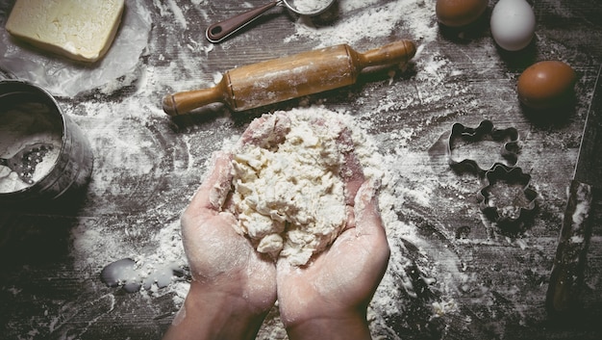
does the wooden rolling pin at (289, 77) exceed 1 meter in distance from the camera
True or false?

false

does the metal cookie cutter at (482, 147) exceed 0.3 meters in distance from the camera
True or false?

true

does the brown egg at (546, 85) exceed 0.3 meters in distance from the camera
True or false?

true

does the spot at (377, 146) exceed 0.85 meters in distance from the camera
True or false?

false

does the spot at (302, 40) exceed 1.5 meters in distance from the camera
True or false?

false

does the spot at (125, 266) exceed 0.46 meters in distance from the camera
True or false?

true

